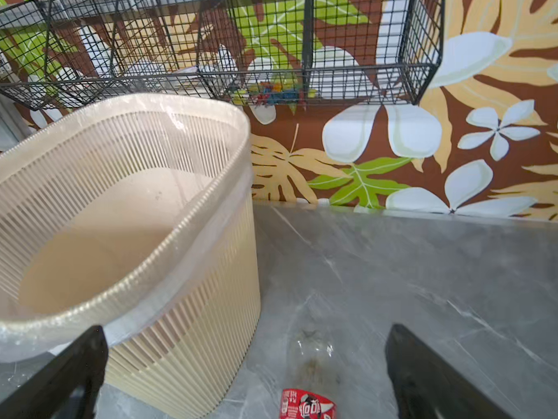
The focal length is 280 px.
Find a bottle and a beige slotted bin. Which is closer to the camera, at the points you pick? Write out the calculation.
Bottle: at (308, 409), depth ≈ 29.2 cm
Beige slotted bin: at (176, 313), depth ≈ 20.4 cm
Depths: 20.4 < 29.2
Answer: beige slotted bin
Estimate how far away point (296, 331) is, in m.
0.405
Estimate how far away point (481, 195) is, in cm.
49.3
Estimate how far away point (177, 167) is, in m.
0.392
